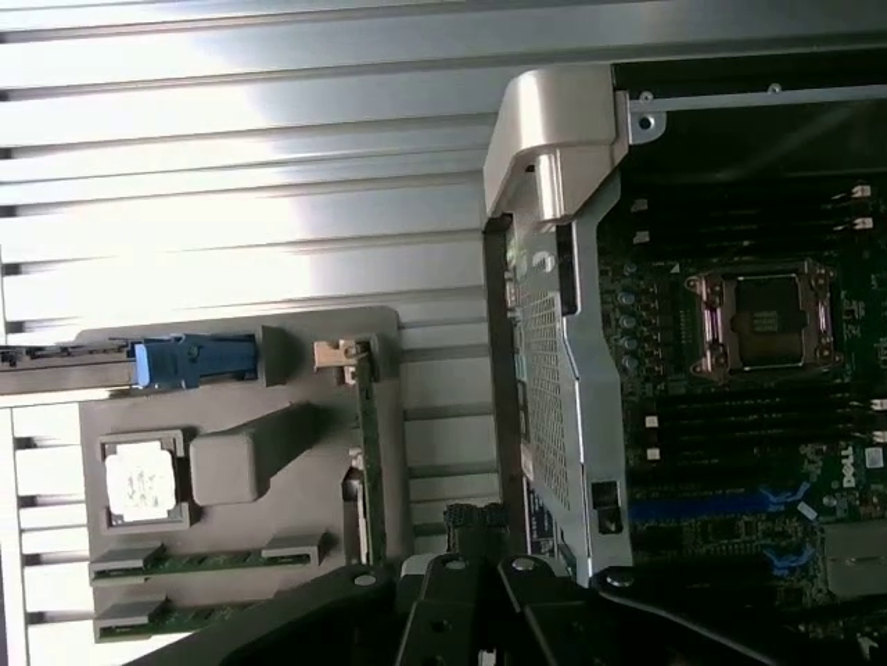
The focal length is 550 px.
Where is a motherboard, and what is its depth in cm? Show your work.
Pixel: (743, 292)
Edge pixels: (742, 185), (742, 604)
Size in the image = 604 − 185 = 419 px
True size ≈ 27.4 cm
Depth = focal length × true size ÷ size in the image = 550 × 27.4 ÷ 419 = 36.0 cm
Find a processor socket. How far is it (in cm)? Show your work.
Pixel: (765, 312)
Edge pixels: (701, 327), (830, 314)
Size in the image = √((830 − 701)² + (327 − 314)²) = 130 px
True size ≈ 8.5 cm
Depth = focal length × true size ÷ size in the image = 550 × 8.5 ÷ 130 = 36.0 cm
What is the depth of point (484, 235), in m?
0.355
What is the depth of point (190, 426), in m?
0.362
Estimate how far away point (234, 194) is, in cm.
37.3
